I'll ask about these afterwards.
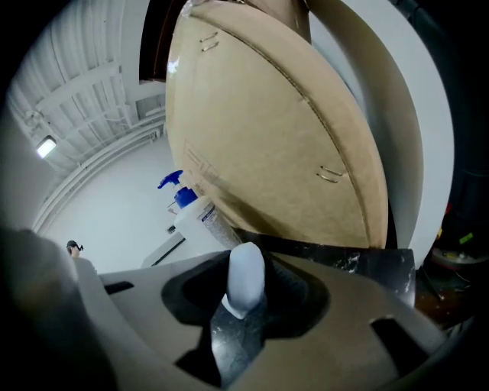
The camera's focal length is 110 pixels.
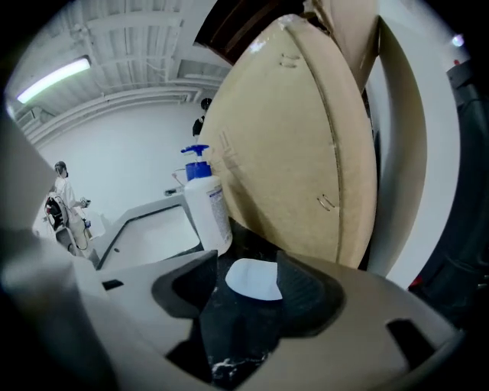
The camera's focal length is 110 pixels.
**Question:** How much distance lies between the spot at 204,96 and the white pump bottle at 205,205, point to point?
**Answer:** 303.8cm.

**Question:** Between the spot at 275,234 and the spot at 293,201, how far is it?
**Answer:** 9.1cm.

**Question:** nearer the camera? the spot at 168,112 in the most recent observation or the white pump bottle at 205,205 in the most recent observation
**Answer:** The white pump bottle at 205,205 in the most recent observation.

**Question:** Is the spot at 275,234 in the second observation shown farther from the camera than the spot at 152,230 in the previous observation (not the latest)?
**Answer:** No.

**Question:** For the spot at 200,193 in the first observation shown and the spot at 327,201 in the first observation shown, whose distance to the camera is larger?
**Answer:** The spot at 200,193 in the first observation shown.

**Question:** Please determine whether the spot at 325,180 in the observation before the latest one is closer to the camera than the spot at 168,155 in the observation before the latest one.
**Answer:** Yes.

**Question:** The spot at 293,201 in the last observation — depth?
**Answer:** 12.7cm.

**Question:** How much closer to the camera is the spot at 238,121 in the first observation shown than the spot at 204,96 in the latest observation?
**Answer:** 196.9cm.

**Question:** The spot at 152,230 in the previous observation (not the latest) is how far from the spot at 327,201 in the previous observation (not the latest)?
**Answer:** 266.3cm.

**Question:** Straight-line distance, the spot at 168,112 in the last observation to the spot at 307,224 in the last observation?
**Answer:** 294.5cm.

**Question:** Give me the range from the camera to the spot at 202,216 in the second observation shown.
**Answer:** 17.8cm.

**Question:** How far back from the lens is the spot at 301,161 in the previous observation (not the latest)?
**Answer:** 7.5cm.

